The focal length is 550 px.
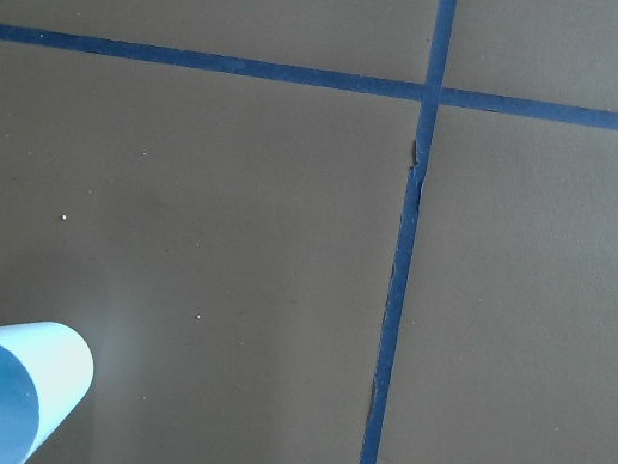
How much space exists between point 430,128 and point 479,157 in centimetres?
3.4

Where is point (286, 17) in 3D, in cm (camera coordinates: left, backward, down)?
(1.4, -33.8, -13.1)

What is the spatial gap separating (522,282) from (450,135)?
99 millimetres

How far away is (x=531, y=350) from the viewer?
0.34m

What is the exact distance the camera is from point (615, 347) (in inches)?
13.16

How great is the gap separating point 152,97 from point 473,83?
19.7 centimetres

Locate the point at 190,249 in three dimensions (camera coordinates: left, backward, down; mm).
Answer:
(74, -345, 11)

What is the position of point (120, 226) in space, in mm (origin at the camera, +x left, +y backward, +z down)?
(119, -347, -3)

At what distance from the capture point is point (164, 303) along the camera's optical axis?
0.35 meters

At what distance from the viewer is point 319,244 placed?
13.44 inches

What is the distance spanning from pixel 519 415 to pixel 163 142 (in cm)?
27.6

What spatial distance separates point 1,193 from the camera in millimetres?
350

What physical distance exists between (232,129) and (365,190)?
3.55 inches

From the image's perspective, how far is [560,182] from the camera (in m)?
0.33

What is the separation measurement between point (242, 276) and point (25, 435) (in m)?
0.15

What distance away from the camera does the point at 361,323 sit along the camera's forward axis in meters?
0.34

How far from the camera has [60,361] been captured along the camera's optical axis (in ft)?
1.00

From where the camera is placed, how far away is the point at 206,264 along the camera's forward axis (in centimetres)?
34.5
